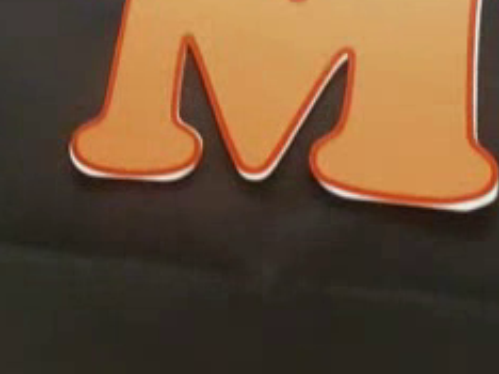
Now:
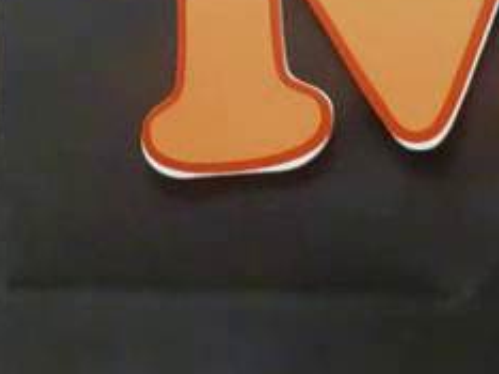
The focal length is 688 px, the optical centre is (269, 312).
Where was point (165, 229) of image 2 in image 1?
[73, 209]
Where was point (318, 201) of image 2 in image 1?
[181, 204]
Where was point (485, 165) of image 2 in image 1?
[294, 193]
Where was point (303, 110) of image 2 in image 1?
[183, 143]
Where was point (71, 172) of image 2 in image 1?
[10, 158]
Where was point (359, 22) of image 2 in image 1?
[230, 91]
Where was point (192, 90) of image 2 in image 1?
[111, 119]
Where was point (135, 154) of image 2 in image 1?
[63, 154]
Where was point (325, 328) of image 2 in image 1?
[169, 287]
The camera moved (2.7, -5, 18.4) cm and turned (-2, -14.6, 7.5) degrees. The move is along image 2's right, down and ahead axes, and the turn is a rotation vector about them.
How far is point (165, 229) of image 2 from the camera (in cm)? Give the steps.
Match in image 1: (73, 209)
Lens distortion: too large to triangulate
Estimated depth ≈ 39.1 cm
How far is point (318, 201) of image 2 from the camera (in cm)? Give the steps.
Match in image 1: (181, 204)
Lens distortion: too large to triangulate
Estimated depth ≈ 35.0 cm
